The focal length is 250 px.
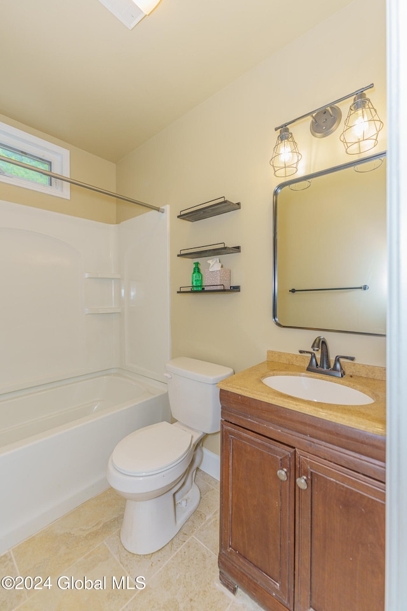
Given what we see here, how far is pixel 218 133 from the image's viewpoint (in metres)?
1.74

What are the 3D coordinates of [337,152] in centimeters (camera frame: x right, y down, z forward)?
(65, -74, 123)

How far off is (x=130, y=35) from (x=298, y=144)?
107cm

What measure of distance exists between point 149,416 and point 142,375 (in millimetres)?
530

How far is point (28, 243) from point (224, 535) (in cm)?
237

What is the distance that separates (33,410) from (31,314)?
0.79 m

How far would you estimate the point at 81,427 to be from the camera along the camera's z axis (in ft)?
5.17

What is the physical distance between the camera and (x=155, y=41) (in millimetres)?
1385

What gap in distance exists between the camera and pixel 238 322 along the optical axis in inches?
64.7

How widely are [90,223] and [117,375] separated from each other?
1520 millimetres

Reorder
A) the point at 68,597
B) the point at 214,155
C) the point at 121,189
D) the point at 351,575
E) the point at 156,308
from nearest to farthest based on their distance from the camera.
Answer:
the point at 351,575
the point at 68,597
the point at 214,155
the point at 156,308
the point at 121,189

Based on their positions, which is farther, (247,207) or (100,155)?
(100,155)

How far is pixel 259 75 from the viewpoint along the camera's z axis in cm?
152

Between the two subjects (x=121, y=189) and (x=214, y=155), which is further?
(x=121, y=189)

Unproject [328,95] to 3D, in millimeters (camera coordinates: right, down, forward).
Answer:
(621, -1042, 1263)

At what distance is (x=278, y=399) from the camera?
0.92m

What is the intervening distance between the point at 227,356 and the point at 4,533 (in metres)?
1.49

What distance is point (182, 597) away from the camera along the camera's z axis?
42.8 inches

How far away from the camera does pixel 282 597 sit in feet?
3.07

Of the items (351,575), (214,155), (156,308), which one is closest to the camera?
(351,575)

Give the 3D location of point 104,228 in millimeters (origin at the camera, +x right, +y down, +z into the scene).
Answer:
(-1013, -785, 2602)

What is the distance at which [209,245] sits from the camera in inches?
70.0
